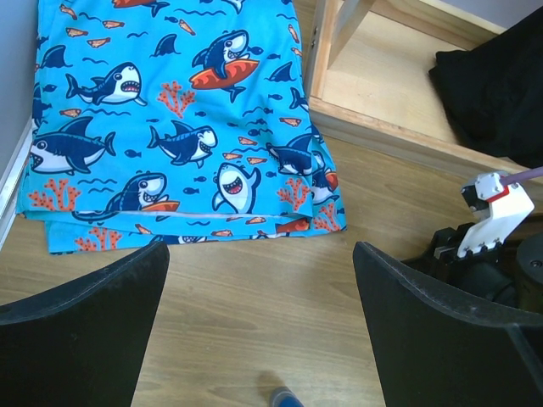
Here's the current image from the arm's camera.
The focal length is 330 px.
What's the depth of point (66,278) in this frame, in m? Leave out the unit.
0.339
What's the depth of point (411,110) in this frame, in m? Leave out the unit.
0.488
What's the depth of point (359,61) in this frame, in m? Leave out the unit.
0.479
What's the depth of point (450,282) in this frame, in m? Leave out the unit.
0.316
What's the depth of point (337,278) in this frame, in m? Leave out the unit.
0.414
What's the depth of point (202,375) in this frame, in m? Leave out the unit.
0.355
